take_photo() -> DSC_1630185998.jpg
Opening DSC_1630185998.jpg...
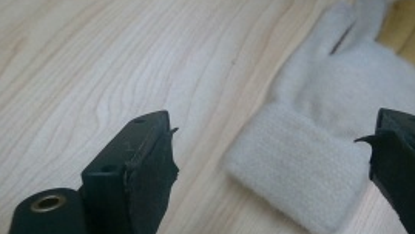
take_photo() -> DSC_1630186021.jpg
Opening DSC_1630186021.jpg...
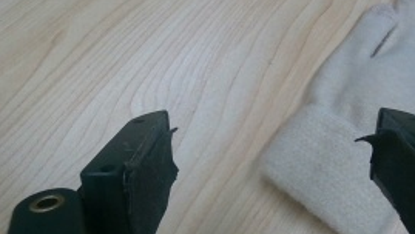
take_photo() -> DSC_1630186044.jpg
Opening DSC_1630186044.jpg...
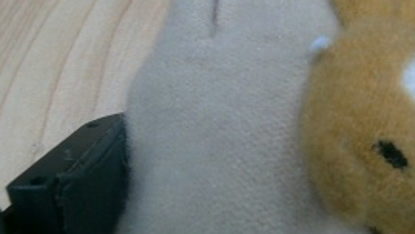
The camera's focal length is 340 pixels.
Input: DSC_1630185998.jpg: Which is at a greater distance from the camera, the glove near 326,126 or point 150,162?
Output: the glove near 326,126
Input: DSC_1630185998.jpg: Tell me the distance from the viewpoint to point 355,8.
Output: around 9.8 in
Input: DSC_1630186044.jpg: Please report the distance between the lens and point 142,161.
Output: around 3.3 in
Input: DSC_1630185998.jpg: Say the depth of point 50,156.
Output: around 7.8 in
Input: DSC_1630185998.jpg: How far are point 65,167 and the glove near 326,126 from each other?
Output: around 5.9 in
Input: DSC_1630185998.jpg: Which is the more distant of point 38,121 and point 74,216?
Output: point 38,121
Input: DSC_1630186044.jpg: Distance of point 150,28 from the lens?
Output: around 5.2 in
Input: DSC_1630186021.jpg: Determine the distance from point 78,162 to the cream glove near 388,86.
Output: around 7.1 in
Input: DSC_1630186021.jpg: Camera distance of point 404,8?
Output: around 9.2 in
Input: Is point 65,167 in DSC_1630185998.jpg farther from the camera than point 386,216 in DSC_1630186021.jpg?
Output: yes
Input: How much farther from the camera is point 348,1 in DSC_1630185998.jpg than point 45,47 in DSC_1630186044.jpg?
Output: 5.2 in
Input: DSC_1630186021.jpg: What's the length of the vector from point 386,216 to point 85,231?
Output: around 6.0 in
